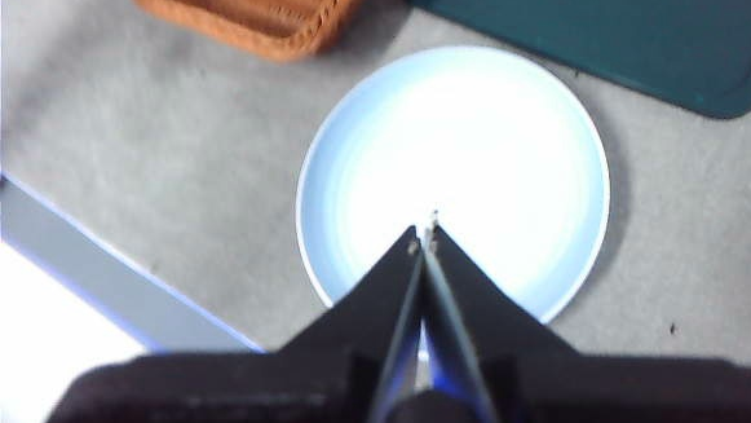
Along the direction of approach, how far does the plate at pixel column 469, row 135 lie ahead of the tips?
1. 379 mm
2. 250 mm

2. 250 mm

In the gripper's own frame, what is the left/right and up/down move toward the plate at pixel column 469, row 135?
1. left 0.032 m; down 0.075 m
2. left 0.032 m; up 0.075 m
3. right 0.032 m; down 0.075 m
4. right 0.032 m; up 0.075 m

3. right 0.032 m; down 0.075 m

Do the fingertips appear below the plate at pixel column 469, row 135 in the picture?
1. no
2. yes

2. yes

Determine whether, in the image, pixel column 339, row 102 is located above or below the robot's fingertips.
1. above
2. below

1. above

